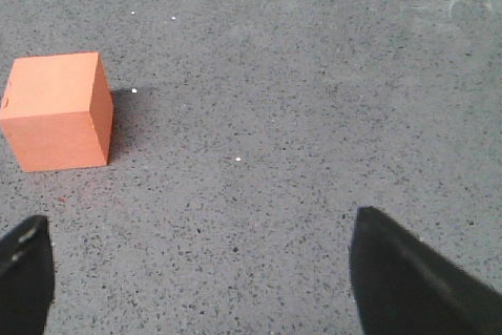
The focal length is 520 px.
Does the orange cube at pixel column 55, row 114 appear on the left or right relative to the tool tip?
left
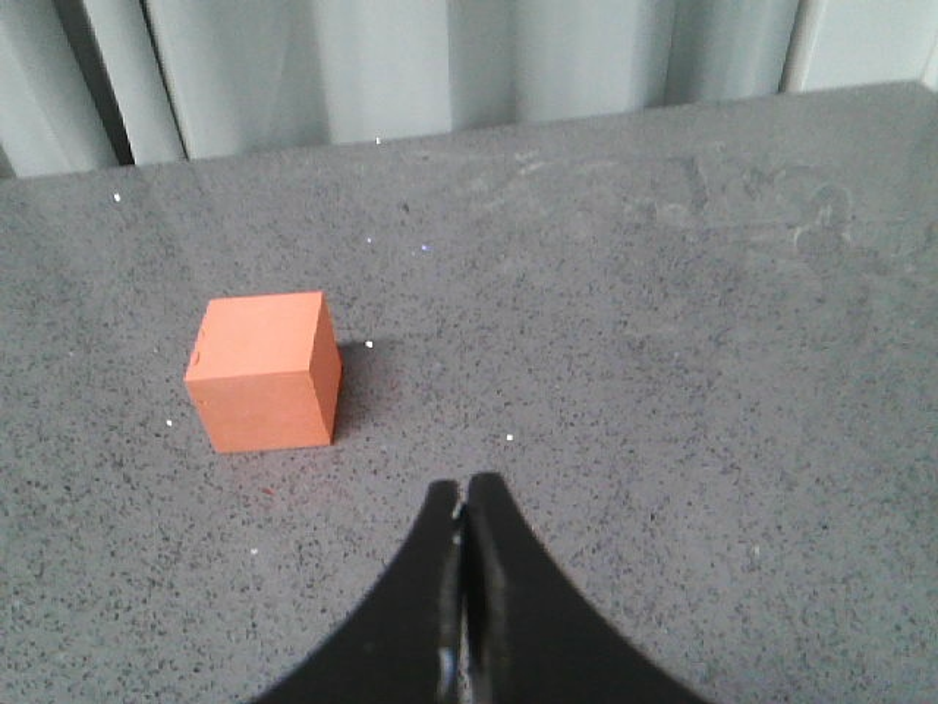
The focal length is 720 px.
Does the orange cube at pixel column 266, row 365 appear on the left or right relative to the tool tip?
left
